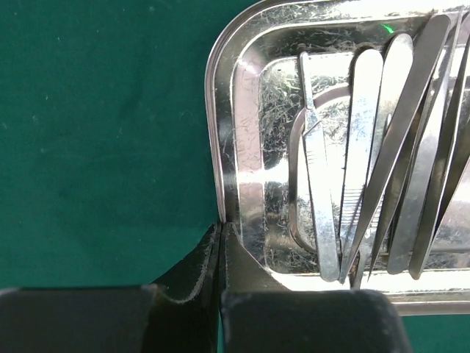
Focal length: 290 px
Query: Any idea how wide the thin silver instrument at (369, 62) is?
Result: 1.1 centimeters
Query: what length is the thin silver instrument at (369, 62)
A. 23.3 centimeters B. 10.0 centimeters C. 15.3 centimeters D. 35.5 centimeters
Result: B.
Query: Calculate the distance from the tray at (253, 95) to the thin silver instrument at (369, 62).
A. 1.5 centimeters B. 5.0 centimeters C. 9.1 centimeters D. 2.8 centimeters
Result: B.
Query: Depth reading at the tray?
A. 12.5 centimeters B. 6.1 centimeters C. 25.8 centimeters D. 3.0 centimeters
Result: A.
